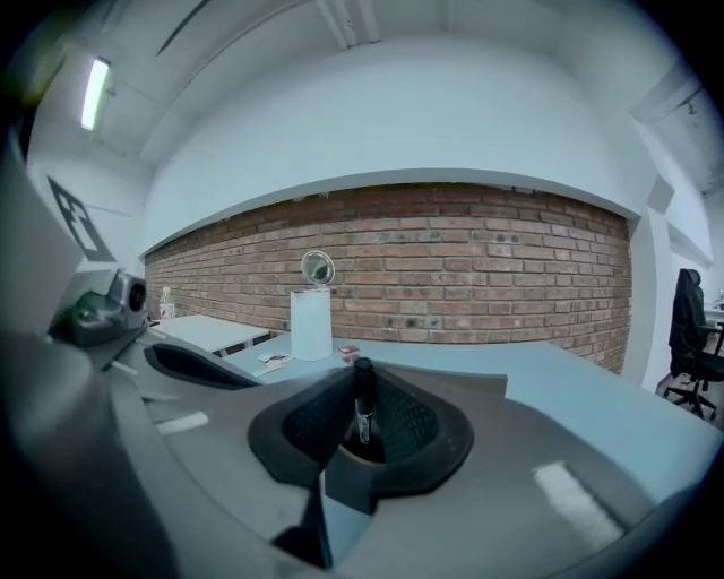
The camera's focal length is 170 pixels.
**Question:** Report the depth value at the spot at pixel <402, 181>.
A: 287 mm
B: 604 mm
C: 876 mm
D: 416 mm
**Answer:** B

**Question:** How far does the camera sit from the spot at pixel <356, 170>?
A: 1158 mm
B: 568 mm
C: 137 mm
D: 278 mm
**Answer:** B

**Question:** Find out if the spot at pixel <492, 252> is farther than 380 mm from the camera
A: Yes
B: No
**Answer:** A

